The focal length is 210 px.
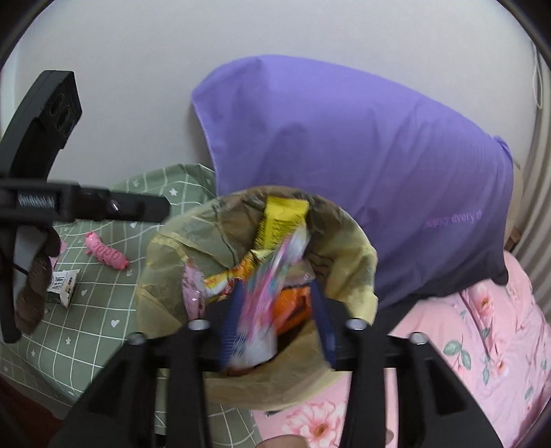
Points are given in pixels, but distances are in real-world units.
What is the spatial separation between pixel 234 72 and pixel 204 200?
0.238m

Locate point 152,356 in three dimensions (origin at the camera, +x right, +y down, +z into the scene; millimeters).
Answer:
(-46, 47, 60)

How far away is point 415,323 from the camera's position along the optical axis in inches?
15.51

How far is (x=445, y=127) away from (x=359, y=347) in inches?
19.62

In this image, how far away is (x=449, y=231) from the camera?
0.404 metres

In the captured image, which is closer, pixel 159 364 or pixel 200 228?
pixel 159 364

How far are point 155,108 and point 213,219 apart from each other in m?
0.276

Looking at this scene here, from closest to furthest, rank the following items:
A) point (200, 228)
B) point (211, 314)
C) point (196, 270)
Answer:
1. point (211, 314)
2. point (196, 270)
3. point (200, 228)

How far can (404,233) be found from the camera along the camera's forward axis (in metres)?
0.376

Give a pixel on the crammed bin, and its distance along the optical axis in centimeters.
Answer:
[358, 248], 16.4 centimeters

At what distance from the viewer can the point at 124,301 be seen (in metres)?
0.254

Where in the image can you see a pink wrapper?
[265, 310]

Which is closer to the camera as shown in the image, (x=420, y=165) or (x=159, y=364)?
(x=159, y=364)

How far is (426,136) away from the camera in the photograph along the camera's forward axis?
0.297 meters

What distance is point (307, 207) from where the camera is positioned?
8.90 inches

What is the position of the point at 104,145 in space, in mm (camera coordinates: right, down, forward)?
(-363, -183, 319)

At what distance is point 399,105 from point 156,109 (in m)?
0.447

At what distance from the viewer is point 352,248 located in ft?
0.564

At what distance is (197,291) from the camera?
206mm
